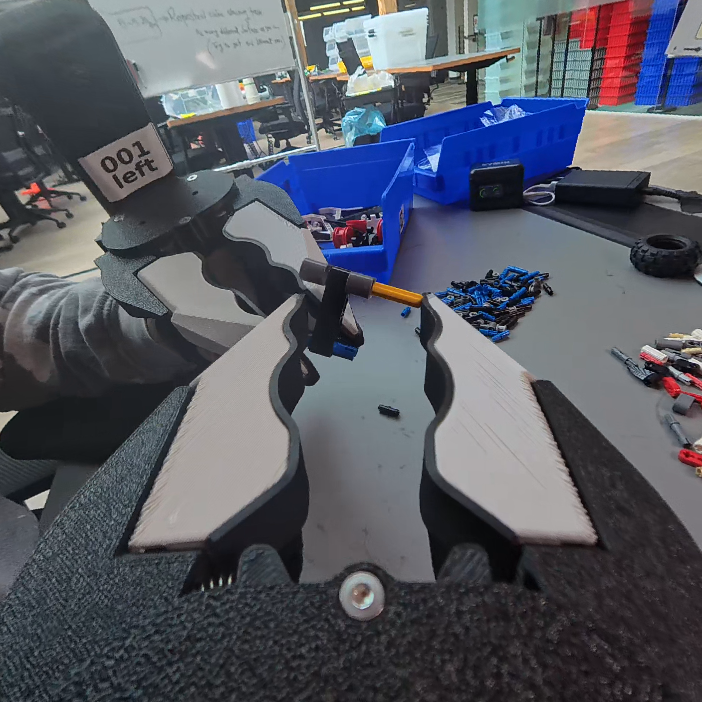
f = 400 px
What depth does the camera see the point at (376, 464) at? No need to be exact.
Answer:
approximately 27 cm
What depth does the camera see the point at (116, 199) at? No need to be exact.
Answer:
approximately 22 cm
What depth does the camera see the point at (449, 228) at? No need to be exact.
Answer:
approximately 56 cm
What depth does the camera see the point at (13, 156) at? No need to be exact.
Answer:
approximately 367 cm
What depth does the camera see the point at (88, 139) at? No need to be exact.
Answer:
approximately 19 cm
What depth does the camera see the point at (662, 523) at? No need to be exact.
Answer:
approximately 6 cm
